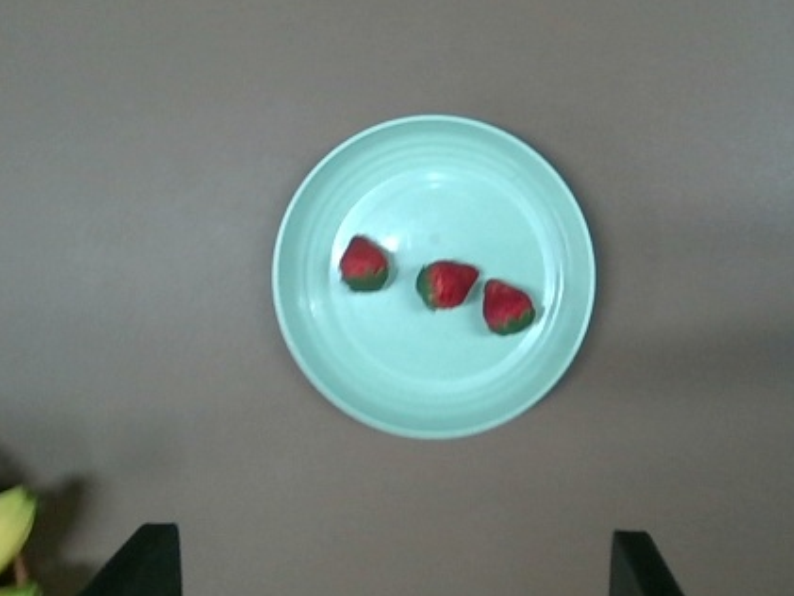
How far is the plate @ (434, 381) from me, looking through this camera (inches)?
~18.7 in
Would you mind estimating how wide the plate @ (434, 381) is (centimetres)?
~19.9 cm
